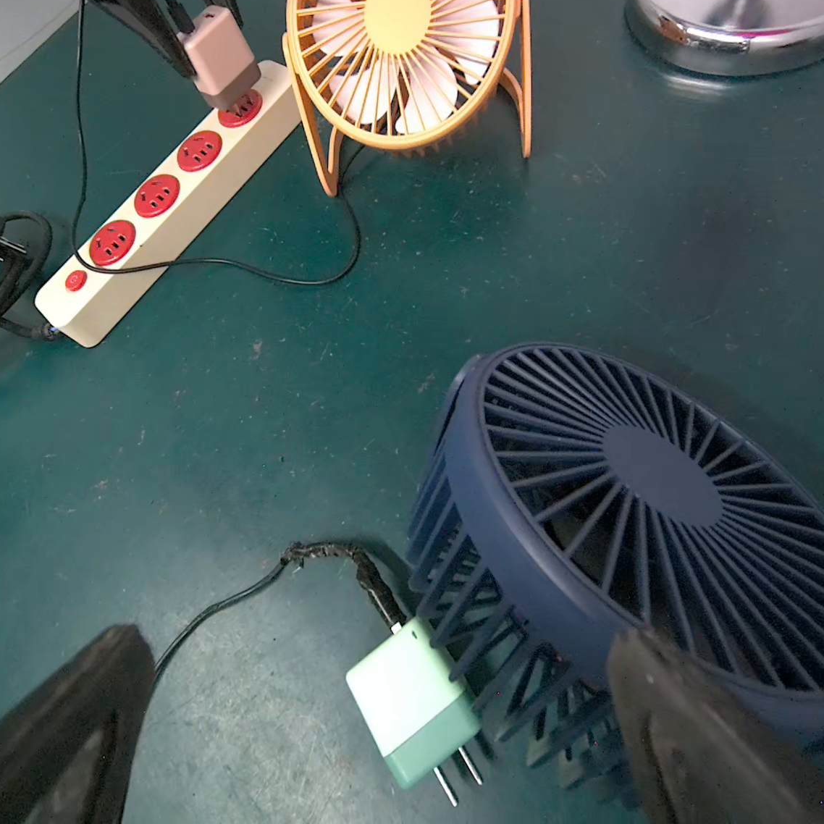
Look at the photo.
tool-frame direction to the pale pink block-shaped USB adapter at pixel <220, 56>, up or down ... Up
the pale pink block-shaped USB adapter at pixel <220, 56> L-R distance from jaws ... 10.2 cm left
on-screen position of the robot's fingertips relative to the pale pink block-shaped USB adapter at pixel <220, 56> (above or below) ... Below
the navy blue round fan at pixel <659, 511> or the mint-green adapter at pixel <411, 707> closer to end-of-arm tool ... The navy blue round fan
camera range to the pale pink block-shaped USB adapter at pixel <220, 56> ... 32.4 cm
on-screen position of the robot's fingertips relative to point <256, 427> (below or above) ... Below
